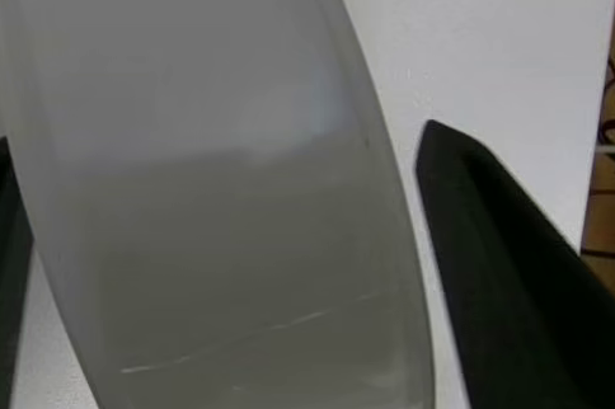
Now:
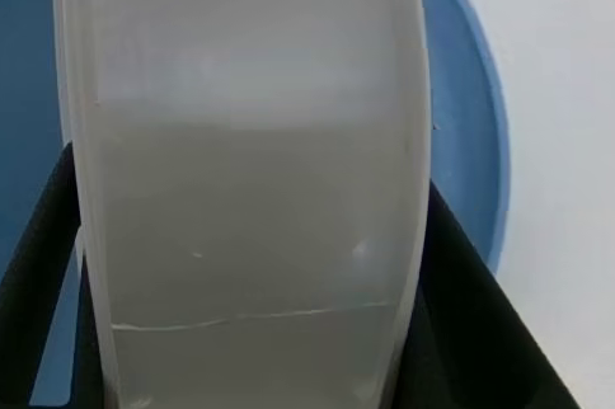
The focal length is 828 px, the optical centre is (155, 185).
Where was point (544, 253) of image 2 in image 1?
out of view
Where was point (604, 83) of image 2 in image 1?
out of view
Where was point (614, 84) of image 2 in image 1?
out of view
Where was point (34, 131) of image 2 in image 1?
out of view
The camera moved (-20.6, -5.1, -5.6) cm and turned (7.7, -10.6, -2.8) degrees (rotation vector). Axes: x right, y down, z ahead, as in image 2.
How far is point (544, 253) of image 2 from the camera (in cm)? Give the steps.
Same point in image 1: out of view, so can't triangulate
Estimated depth: about 25.4 cm
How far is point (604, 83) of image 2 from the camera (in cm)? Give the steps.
Same point in image 1: out of view, so can't triangulate
Estimated depth: about 25.8 cm
